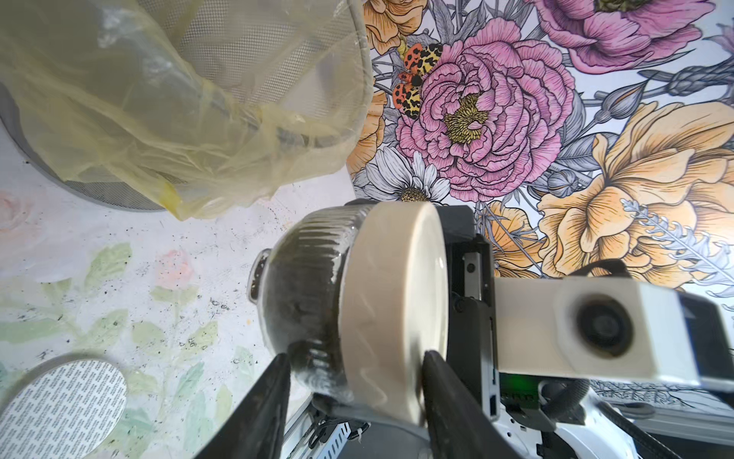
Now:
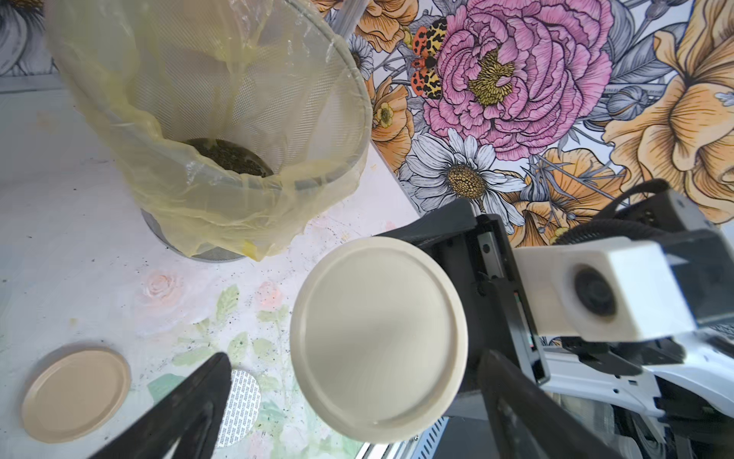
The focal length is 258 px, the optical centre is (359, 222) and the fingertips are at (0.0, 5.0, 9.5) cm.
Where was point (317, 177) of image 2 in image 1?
[305, 135]
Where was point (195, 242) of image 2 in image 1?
[81, 160]
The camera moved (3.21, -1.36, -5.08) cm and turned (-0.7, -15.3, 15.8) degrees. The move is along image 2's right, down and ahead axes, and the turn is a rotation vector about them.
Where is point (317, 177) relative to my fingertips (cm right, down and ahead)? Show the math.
In image 1: (305, 135)
Lens distortion: small
Corrected for the turn = (305, 135) rotated by (0.7, 15.3, -15.8) degrees = (352, 142)
Disparity in x = 352 − 317 = 35 px
Pixels from centre = 352 − 359 = -7 px
Depth = (focal length × move right − pixels from centre × move ahead) ÷ disparity = (258 × 3.21 − (-7) × (-5.08)) ÷ 35 = (828.18 − 35.56) ÷ 35 = 792.62 ÷ 35 = 22.6 cm
Right of the camera ≈ -3.7 cm
Down from the camera ≈ -3.7 cm
From the fingertips = (right, down, depth) − fingertips = (-3.7, -3.7, 22.6) − (0.0, 5.0, 9.5) = (-3.7, -8.7, 13.1) cm
Is that point where the fingertips would close? no
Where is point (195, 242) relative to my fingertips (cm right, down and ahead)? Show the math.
In image 1: (81, 160)
Lens distortion: small, but non-square pixels can throw off triangulation
Depth by eye ≈ 22.7 cm
Right of the camera = (x − centre x) × depth ÷ focal length = (195 − 359) × 22.7 ÷ 258 = -14.4 cm
Down from the camera = (y − centre y) × depth ÷ focal length = (242 − 222) × 22.7 ÷ 258 = 1.8 cm
From the fingertips = (right, down, depth) − fingertips = (-14.4, 1.8, 22.7) − (0.0, 5.0, 9.5) = (-14.4, -3.2, 13.2) cm
Is that point where the fingertips would close? no
